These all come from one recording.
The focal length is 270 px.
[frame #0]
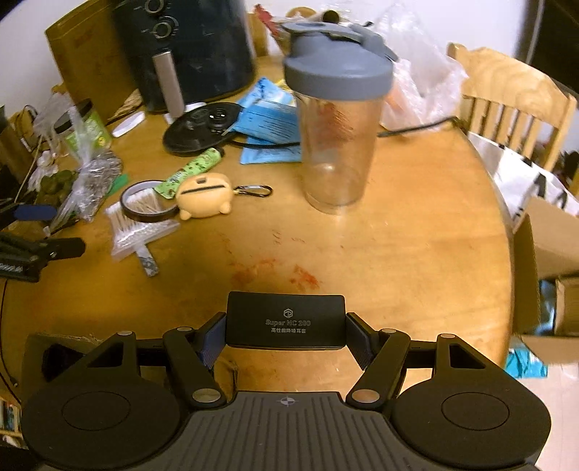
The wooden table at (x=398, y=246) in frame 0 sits 0.274 meters from the camera.
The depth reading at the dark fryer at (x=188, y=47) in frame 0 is 0.351 meters.
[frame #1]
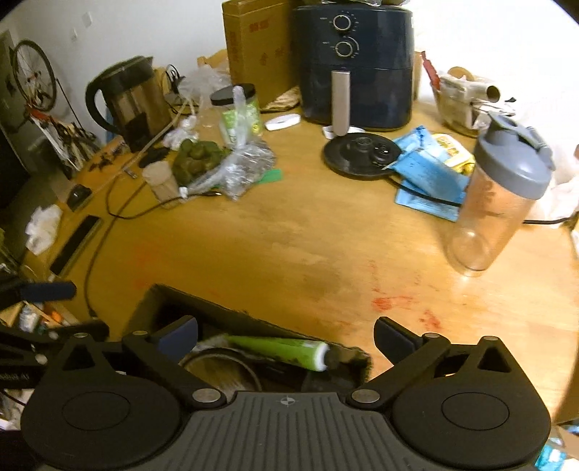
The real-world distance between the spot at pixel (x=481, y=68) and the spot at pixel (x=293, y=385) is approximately 0.820 meters.
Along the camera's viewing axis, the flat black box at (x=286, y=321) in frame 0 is 0.120 meters out.
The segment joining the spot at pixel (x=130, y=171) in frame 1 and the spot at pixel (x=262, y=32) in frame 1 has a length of 0.442 meters.
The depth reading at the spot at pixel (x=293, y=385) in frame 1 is 0.250 meters.
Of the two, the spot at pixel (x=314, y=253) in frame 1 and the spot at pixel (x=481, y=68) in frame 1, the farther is the spot at pixel (x=481, y=68) in frame 1.
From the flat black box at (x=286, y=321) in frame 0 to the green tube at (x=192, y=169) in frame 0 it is 0.285 meters.
